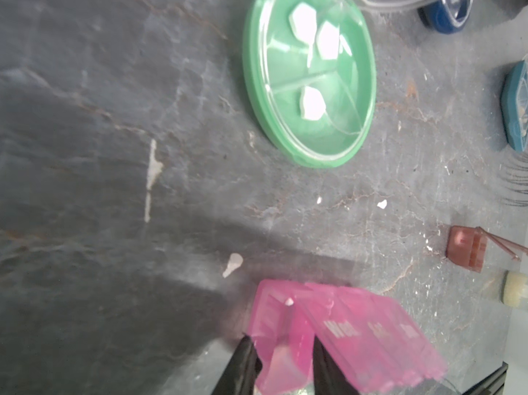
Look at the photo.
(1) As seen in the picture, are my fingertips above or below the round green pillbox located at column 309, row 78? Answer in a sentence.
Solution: The fingertips appear below the round green pillbox located at column 309, row 78 in the picture.
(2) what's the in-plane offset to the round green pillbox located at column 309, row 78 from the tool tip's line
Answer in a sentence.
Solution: To aim the arm at the round green pillbox located at column 309, row 78, jog it 0.012 m right and 0.086 m up.
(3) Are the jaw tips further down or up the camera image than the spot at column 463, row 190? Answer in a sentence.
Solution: In the camera image, the jaw tips appear further down.
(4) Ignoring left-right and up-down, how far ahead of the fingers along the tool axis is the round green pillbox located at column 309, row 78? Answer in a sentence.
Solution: The approach depth from the fingertips to the round green pillbox located at column 309, row 78 is about 0.060 m.
